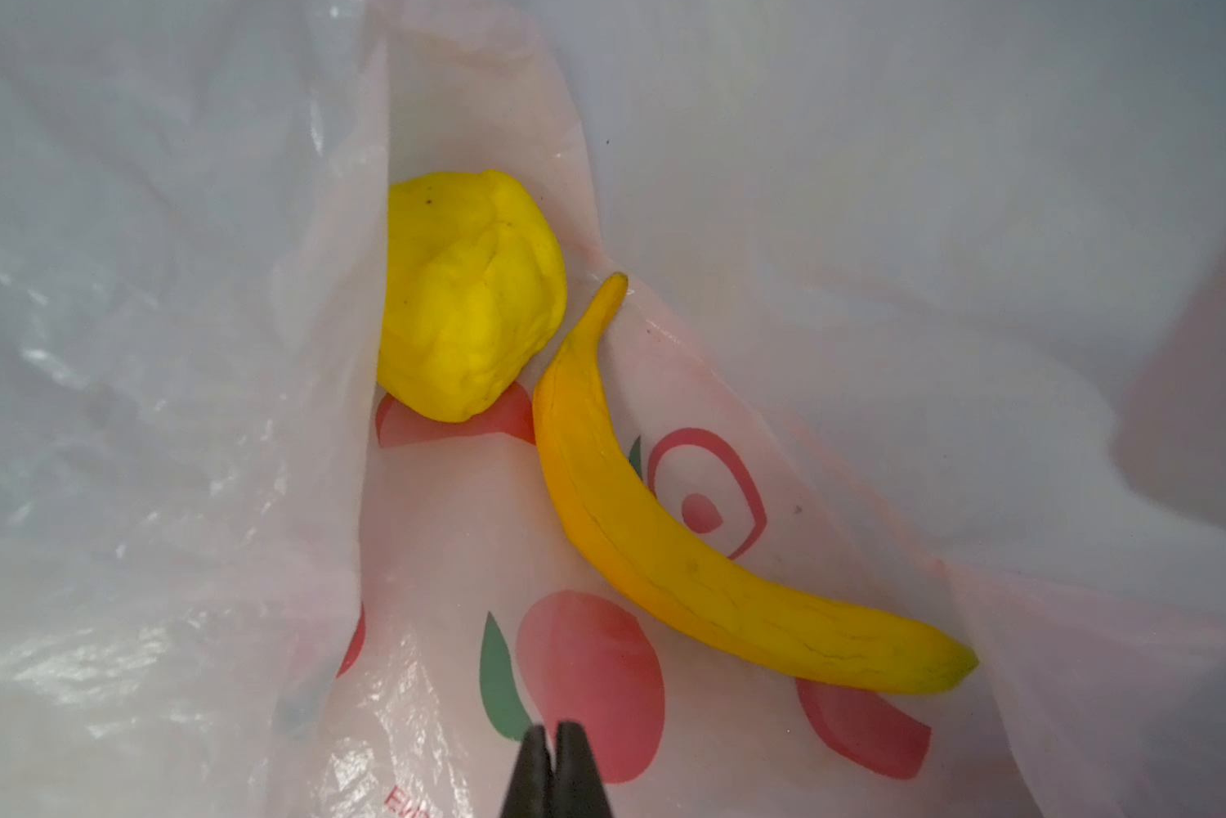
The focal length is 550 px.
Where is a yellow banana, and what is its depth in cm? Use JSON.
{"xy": [809, 636], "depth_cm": 18.5}
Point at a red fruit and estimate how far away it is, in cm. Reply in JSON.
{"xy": [586, 653], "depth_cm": 19.4}
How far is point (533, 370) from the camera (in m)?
0.21
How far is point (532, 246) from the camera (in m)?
0.17
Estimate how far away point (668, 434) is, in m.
0.21
